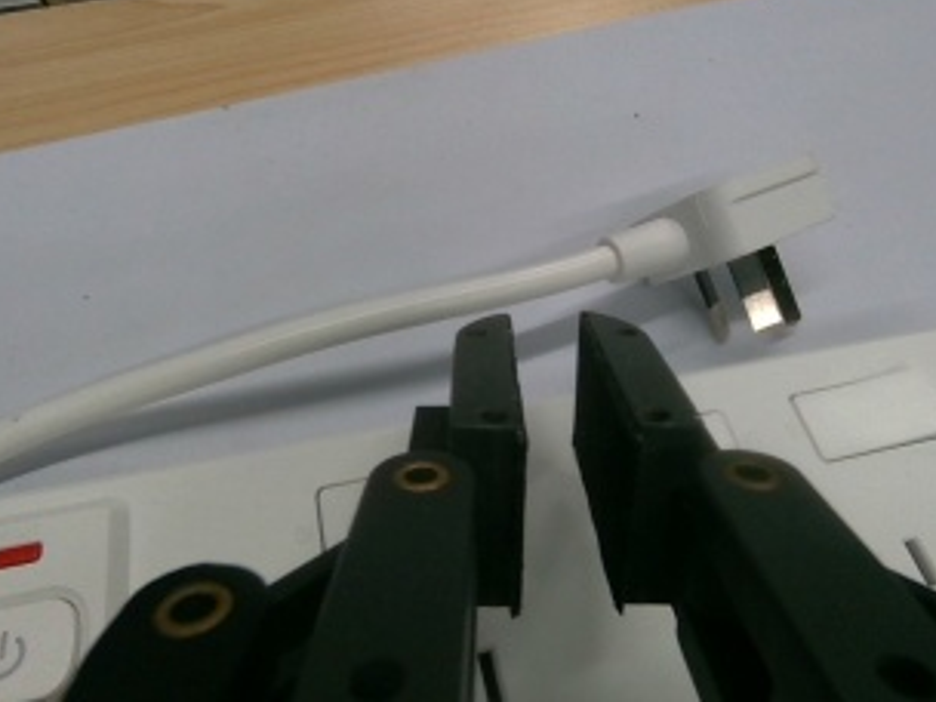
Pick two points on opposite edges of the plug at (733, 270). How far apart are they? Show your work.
True size ≈ 3.4 cm
Endpoints: (706, 188), (754, 331)
Apparent size = √((754 − 706)² + (331 − 188)²) = 151 px
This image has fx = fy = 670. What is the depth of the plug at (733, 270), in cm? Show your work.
Depth = focal length × true size / apparent size = 670 × 3.4 / 151 = 15.1 cm
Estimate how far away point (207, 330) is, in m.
0.152
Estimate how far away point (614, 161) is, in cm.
19.4
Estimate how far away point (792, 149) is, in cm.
20.4
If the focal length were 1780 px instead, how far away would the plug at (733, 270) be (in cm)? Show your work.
Depth = focal length × true size / apparent size = 1780 × 3.4 / 151 = 40.1 cm
